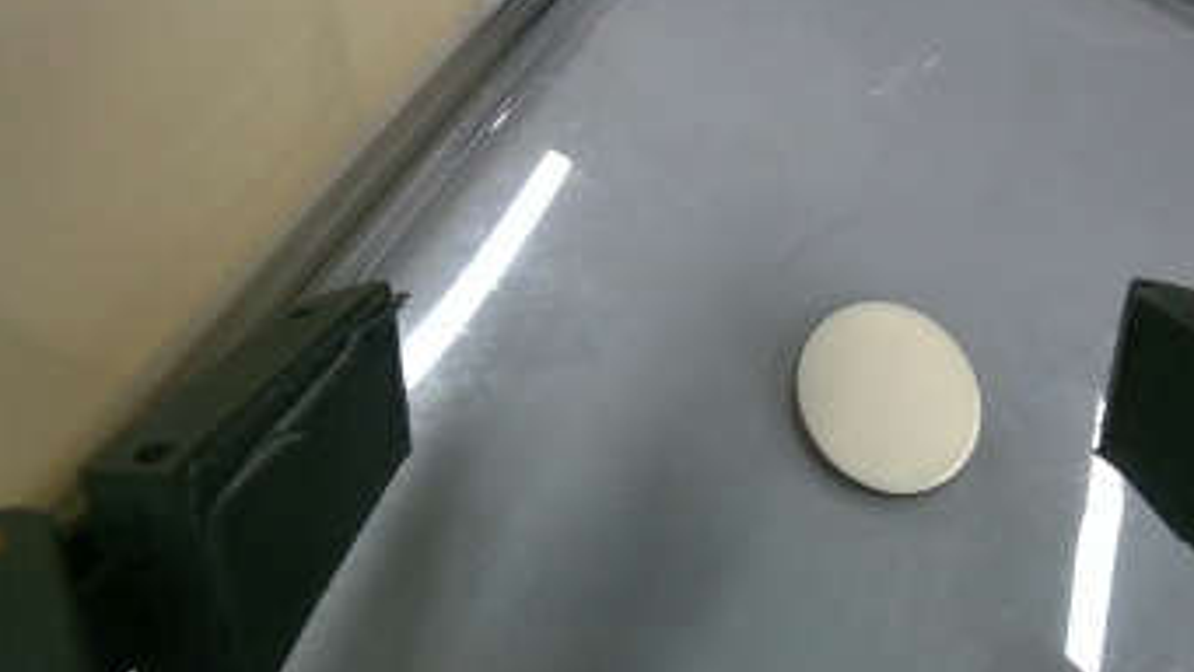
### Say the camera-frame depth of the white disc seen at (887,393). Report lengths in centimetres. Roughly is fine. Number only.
14

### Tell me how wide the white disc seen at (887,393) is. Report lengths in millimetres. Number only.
36

